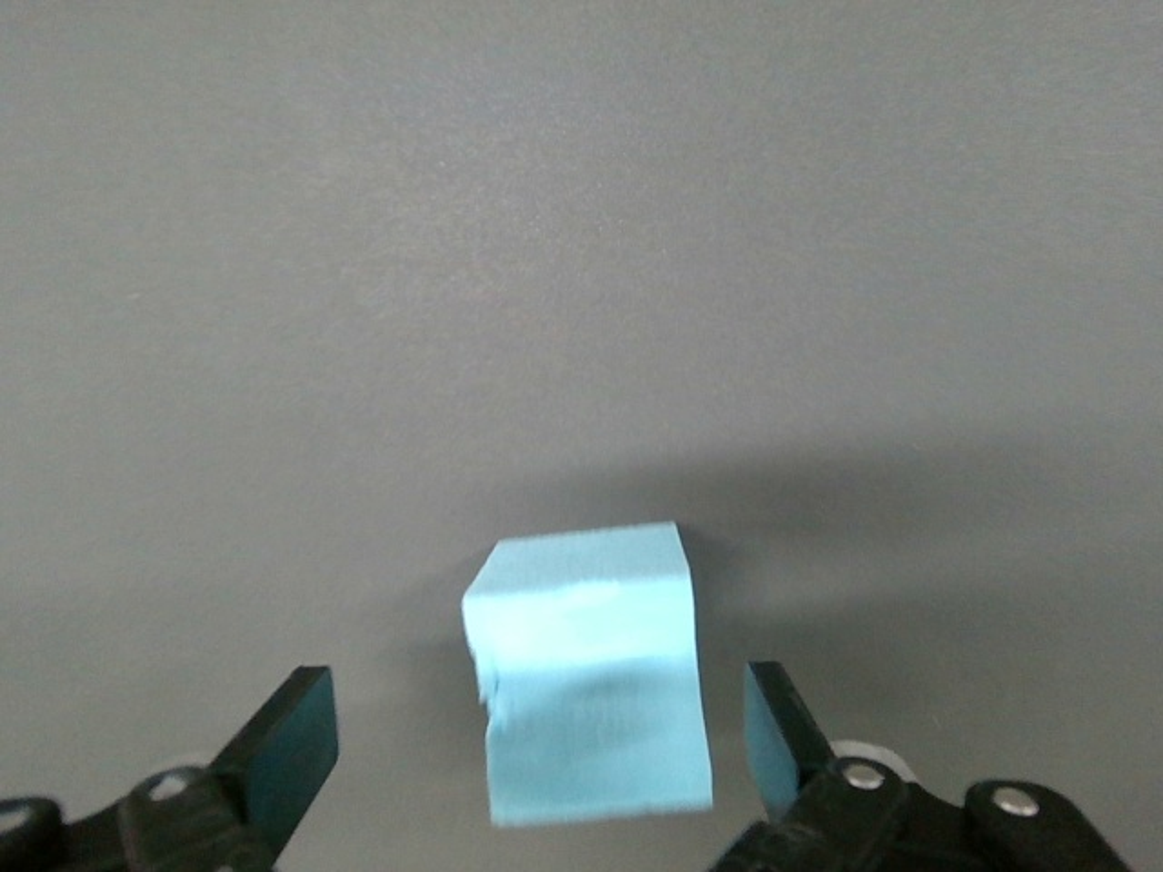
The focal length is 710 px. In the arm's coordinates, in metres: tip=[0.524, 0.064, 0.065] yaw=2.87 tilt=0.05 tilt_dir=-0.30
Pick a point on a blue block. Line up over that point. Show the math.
Blue block: at (578, 618)
Where the gripper would land: (544, 702)
Gap right in the image ≈ 0.009 m
Gap up in the image ≈ 0.021 m
Image right, in the arm's axes = (cos(yaw), sin(yaw)) = (cos(2.87), sin(2.87)) = (-0.963, 0.268)
Image up, in the arm's axes = (-sin(yaw), cos(yaw)) = (-0.268, -0.963)
Move = gap right × image right + gap up × image up = 0.009 × (-0.963, 0.268) + 0.021 × (-0.268, -0.963) = (-0.014, -0.018) m
New position = tip + move = (0.524, 0.064) + (-0.014, -0.018) = (0.510, 0.046) m
Length of the move = √((-0.014)² + (-0.018)²) = 0.023 m
Lined up already (within 0.02 m)? 0.023 ≥ 0.02, so no
